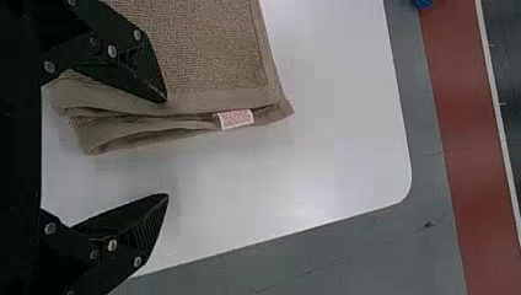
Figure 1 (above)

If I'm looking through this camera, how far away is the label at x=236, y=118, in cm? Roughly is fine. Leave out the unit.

21

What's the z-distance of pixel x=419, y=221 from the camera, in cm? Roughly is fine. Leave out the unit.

159

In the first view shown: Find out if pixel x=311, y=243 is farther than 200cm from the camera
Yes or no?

no

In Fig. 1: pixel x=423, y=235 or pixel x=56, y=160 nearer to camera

pixel x=56, y=160

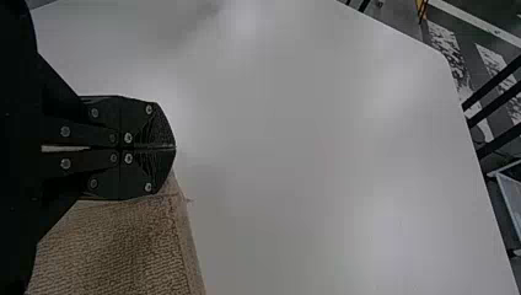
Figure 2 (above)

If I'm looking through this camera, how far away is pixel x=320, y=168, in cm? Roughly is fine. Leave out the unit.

29

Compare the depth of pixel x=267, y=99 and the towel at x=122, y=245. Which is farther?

pixel x=267, y=99

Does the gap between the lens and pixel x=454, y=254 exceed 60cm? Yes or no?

no

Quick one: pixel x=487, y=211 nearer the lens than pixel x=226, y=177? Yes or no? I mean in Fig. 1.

no

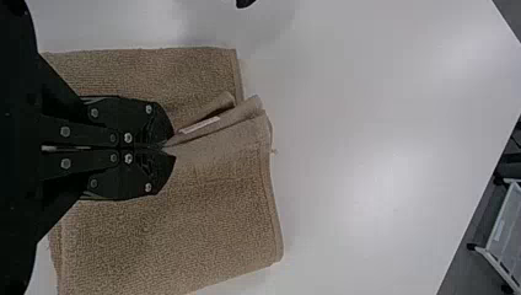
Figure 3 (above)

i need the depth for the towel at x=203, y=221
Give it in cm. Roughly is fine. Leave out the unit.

24

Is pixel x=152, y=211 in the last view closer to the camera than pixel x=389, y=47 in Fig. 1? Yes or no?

yes

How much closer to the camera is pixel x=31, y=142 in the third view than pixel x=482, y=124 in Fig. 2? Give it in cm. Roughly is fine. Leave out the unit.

212

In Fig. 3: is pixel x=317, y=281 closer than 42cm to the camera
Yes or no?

yes

